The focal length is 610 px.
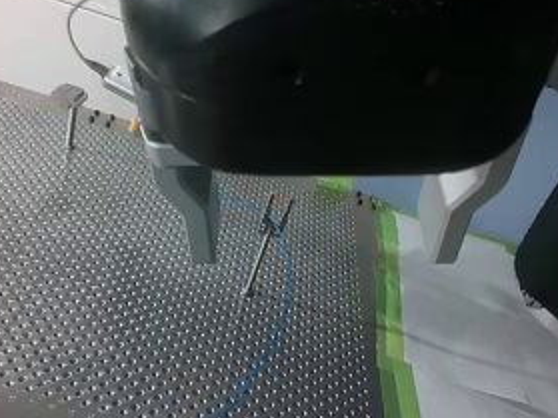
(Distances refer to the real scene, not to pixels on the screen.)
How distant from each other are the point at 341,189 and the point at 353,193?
2.5cm

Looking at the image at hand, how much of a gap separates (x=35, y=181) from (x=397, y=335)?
0.59m

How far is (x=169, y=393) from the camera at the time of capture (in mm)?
680

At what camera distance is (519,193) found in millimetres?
1376

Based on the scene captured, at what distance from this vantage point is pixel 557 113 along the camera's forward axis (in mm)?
1513

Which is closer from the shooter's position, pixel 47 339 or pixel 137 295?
pixel 47 339

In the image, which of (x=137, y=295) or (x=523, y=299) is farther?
(x=523, y=299)

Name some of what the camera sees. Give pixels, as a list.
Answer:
- clip-topped post (263, 251)

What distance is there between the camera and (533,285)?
113.1 centimetres

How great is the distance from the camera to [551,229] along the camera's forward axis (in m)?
1.10

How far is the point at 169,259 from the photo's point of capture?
2.849ft

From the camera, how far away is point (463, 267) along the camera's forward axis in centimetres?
112.1

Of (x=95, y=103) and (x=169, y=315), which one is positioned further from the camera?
(x=95, y=103)

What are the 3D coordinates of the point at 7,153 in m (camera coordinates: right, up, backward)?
(-0.428, 0.088, -0.961)

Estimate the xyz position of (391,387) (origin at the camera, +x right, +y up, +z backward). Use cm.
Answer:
(14.8, -23.5, -79.6)

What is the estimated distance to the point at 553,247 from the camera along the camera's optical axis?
1097 mm

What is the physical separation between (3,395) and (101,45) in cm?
110.6

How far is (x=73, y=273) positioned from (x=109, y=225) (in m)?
0.12
